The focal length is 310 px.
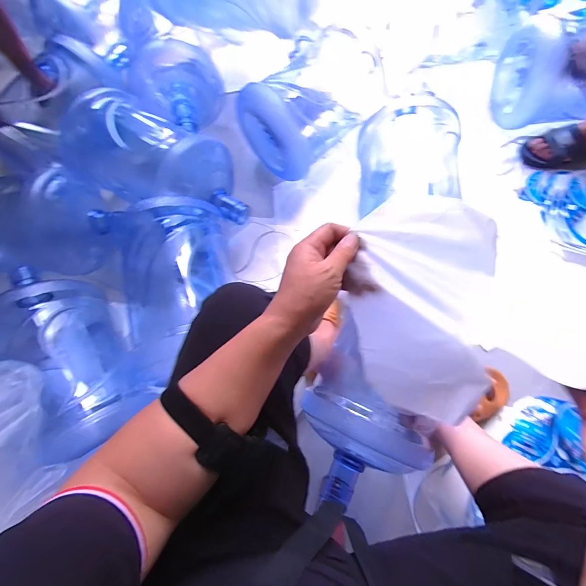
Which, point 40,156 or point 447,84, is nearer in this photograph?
point 40,156

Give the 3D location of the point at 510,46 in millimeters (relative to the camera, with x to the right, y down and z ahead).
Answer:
(624, -704, 862)

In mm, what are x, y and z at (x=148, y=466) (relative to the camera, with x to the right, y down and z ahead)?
(-120, 145, 263)

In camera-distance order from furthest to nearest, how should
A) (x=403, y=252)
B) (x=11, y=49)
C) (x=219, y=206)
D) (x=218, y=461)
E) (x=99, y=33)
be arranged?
(x=99, y=33), (x=11, y=49), (x=219, y=206), (x=403, y=252), (x=218, y=461)

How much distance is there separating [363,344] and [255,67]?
1.280 metres

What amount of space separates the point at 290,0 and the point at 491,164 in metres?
0.713

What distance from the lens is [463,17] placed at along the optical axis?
1.036 m

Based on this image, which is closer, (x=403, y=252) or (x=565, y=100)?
(x=403, y=252)

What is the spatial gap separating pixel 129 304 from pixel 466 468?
0.711 m

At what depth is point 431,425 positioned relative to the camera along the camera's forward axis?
55.1 centimetres

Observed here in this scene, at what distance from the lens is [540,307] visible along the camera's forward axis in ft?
0.985

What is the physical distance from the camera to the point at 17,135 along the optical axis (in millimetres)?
859

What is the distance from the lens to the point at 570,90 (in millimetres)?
756

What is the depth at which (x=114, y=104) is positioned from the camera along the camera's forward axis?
0.799 metres

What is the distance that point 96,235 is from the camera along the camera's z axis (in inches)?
32.34

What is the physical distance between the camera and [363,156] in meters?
0.817

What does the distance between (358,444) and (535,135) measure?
3.416 feet

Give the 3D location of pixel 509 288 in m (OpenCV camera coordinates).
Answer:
(0.218, -0.005, 0.304)

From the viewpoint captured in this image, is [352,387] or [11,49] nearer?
[352,387]

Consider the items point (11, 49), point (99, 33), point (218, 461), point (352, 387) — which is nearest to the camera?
point (218, 461)

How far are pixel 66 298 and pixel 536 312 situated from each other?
88.1 centimetres

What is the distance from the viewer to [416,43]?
975 millimetres

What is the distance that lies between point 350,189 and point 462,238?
74.9cm
